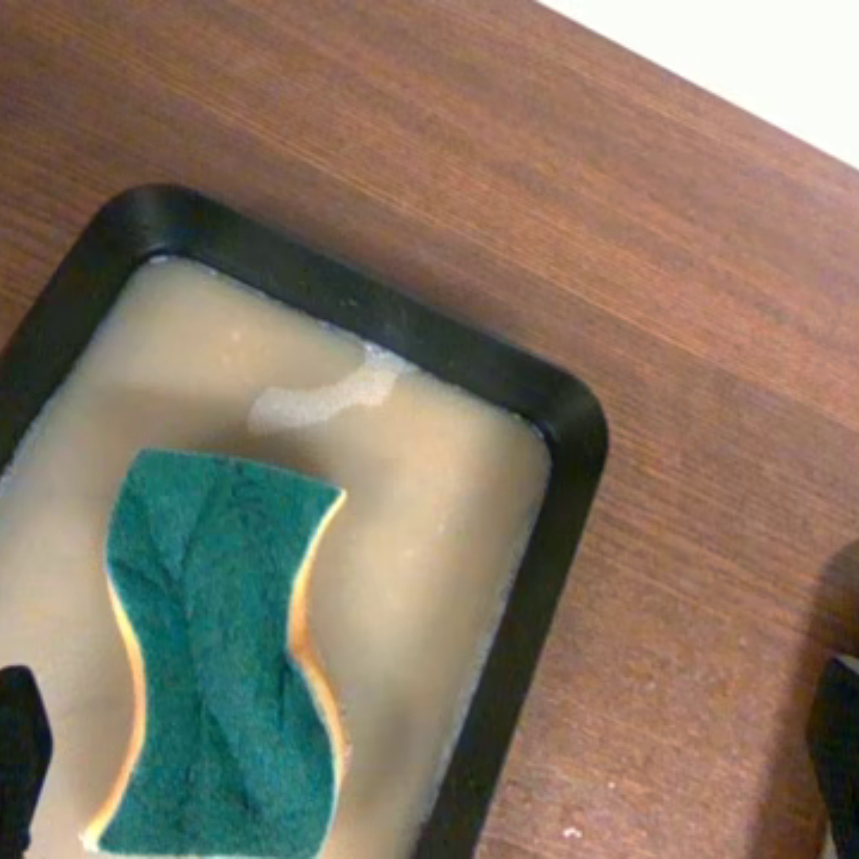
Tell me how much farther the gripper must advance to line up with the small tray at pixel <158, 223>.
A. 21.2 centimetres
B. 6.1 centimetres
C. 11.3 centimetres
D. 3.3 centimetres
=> A
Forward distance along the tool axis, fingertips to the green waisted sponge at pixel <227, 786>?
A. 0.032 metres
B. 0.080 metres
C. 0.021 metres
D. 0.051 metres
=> B
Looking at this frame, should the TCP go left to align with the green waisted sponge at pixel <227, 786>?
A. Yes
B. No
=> A
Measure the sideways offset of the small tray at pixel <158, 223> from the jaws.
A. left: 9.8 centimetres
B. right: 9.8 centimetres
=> A
